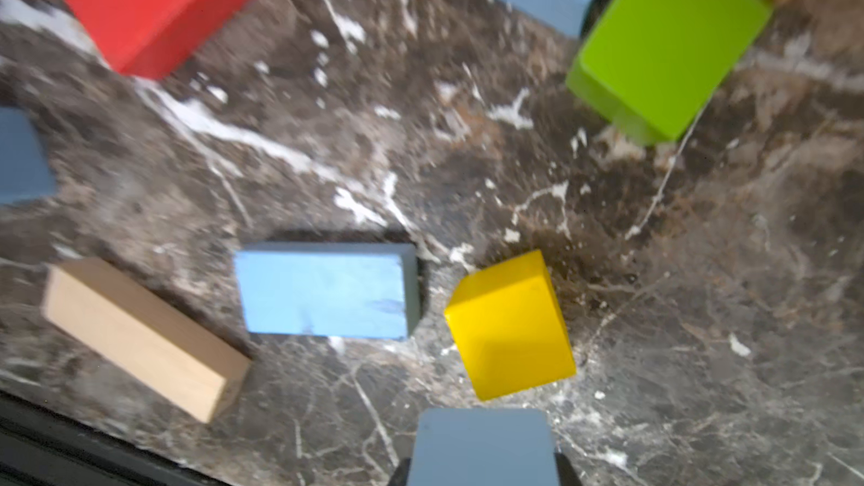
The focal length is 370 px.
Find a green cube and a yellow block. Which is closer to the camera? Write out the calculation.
Green cube: pixel (683, 18), depth ≈ 7.9 cm
Yellow block: pixel (501, 312), depth ≈ 10.2 cm
Depths: 7.9 < 10.2
Closer: green cube
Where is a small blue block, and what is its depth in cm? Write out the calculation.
Position in the image: (322, 290)
Opposite edges: (327, 335), (328, 243)
Apparent span = √((328 − 327)² + (335 − 243)²) = 92 px
Real span ≈ 3.0 cm
Distance from the camera = focal length × real span ÷ apparent span = 370 × 3.0 ÷ 92 = 12.1 cm
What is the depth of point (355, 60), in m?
0.118
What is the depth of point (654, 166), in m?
0.115
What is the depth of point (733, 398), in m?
0.131
